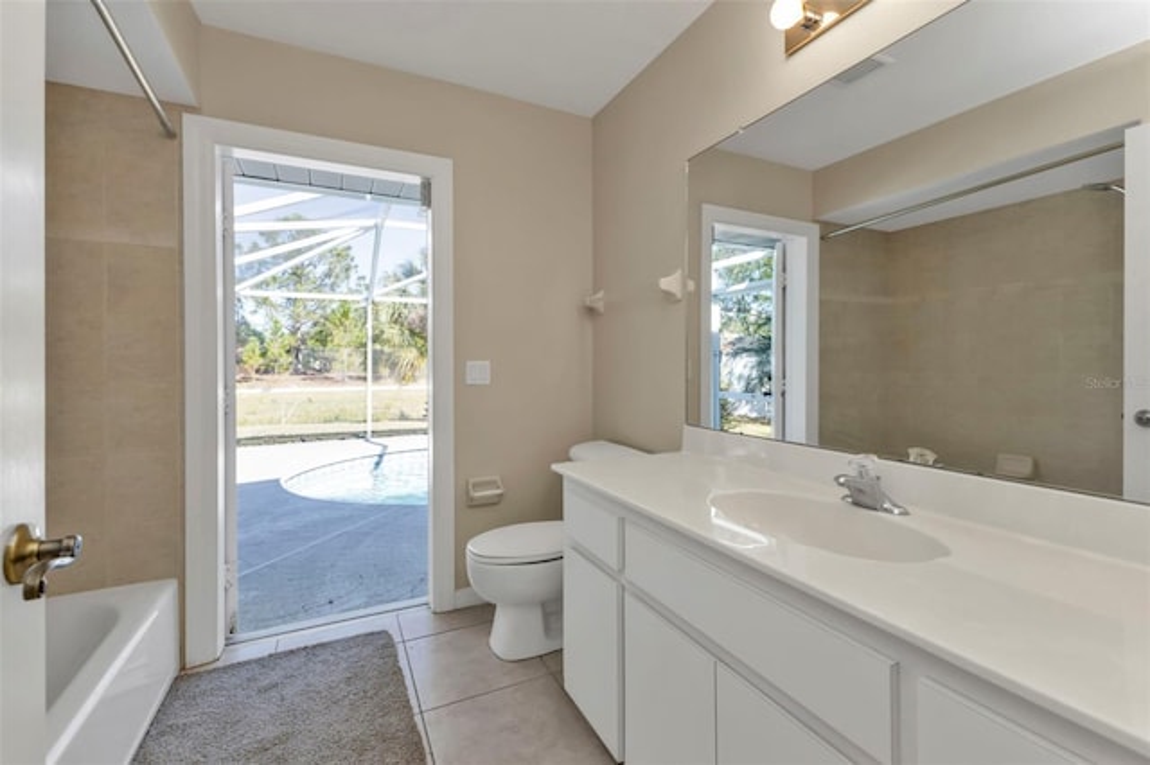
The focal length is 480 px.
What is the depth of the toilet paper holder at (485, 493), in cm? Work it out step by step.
Endpoints: (466, 491), (505, 491)
Real size ≈ 19.1 cm
Size in pixels = 505 - 466 = 39 px
Distance = focal length × real size / size in pixels = 480 × 19.1 / 39 = 235.1 cm
